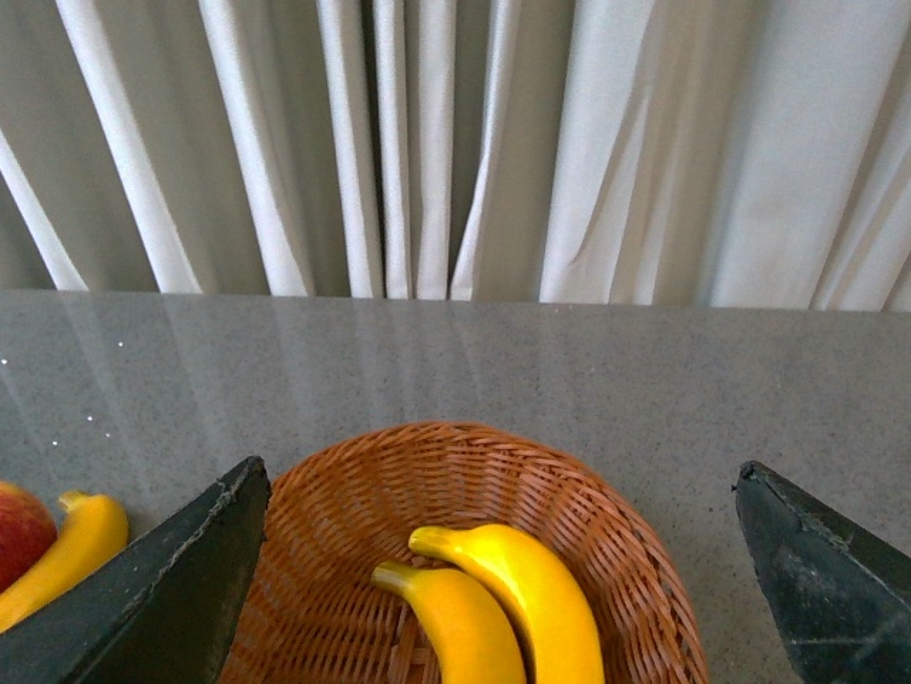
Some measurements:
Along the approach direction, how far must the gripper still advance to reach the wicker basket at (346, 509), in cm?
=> 17 cm.
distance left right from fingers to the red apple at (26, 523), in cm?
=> 26 cm left.
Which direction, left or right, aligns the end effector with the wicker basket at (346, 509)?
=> Left.
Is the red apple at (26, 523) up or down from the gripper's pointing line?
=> Down.
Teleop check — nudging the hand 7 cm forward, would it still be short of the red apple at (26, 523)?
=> Yes.
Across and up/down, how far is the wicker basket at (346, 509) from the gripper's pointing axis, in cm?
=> 7 cm left and 18 cm down.
